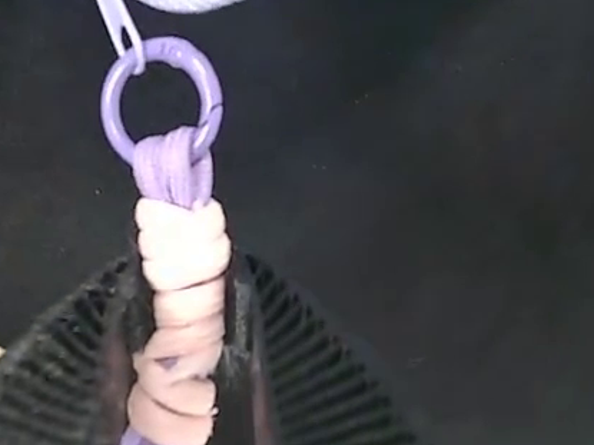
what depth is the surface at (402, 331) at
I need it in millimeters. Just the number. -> 275
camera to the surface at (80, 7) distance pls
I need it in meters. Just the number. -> 0.21
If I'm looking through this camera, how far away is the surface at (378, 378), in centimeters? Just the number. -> 10
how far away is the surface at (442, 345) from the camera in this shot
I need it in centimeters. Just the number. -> 28
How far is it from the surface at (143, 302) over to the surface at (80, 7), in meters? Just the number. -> 0.13
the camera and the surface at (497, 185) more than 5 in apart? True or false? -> True.
